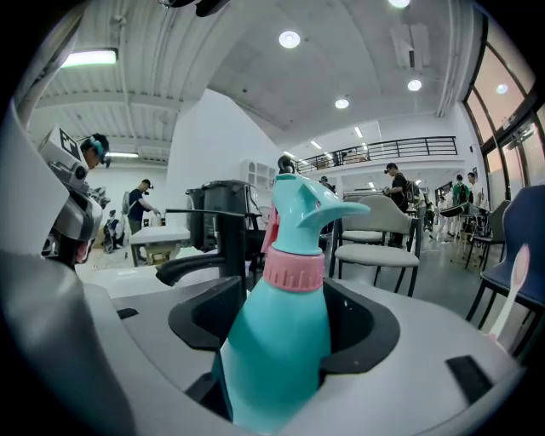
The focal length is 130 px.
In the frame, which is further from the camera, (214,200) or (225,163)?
(225,163)

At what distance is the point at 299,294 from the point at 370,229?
0.971 m

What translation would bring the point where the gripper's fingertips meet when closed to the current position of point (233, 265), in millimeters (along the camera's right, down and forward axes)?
(-51, 12, 54)

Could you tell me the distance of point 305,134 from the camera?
585.6 centimetres

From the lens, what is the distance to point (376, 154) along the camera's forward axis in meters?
4.284

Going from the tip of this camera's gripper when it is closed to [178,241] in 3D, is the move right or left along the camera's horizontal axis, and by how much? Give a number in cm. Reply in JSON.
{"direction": "left", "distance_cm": 79.1}

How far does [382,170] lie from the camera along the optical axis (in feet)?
13.040

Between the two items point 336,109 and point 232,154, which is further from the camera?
point 336,109

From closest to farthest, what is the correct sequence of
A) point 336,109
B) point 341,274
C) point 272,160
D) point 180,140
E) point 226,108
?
point 341,274, point 180,140, point 226,108, point 272,160, point 336,109

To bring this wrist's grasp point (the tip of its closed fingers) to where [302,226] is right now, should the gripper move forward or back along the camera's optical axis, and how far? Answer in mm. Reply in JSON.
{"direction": "back", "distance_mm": 35}

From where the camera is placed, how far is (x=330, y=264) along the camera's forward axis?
0.723 m

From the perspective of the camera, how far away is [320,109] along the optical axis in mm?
4643

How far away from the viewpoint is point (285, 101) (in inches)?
172.91

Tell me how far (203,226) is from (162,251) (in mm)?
821

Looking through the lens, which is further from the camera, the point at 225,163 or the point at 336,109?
the point at 336,109

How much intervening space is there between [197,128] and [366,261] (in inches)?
101.29

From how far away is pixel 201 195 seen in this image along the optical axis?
67.43 inches

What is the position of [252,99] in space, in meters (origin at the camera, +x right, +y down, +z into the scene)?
(-1.033, -4.870, 4.211)

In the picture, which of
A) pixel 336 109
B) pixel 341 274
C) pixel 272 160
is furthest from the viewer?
pixel 336 109

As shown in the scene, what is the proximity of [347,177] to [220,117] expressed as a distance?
17.056 feet

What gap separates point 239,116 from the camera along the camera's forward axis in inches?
102.52

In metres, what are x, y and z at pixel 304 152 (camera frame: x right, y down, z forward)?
(1.610, -3.788, 7.145)

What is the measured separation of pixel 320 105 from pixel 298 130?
1.735m

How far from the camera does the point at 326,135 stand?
5787 mm

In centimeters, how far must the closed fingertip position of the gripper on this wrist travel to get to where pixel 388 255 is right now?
68.8

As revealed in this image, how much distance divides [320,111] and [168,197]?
267.59 inches

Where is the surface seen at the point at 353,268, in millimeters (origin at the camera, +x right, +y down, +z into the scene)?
(901, 617, 1332)
